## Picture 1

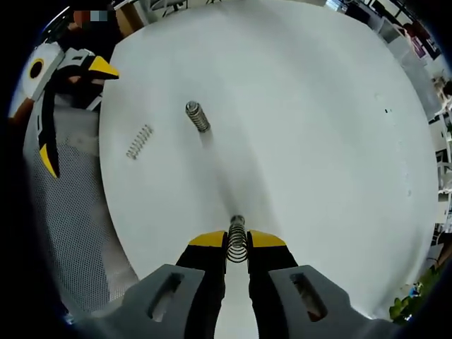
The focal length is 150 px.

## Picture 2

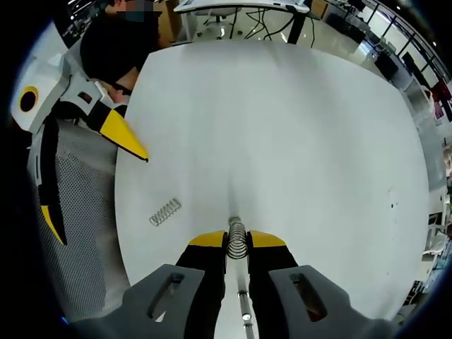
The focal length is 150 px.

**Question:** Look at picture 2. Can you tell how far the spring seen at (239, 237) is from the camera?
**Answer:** about 11.4 centimetres

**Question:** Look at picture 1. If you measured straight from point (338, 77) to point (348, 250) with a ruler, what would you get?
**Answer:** about 30.2 centimetres

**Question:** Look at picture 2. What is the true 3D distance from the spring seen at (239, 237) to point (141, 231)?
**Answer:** about 16.2 centimetres

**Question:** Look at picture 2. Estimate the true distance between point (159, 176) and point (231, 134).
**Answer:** about 12.4 centimetres

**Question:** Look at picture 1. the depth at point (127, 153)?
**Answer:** about 18.3 centimetres

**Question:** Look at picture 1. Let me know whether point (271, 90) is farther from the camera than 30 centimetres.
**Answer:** no

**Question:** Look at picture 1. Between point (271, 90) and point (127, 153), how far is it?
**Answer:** about 22.8 centimetres

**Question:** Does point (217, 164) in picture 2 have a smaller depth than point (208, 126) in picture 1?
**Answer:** no

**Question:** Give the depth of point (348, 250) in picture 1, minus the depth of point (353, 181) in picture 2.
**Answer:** -5.3 centimetres

